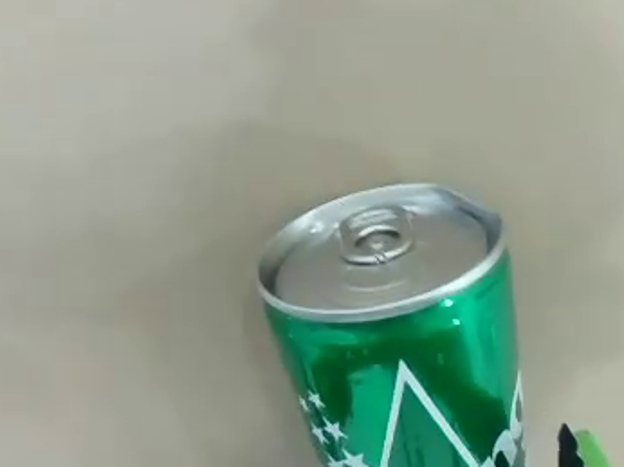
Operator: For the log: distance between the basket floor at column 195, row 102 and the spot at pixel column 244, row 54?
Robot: I can't see the basket floor here.
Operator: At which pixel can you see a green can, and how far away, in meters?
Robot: column 408, row 410, 0.123 metres
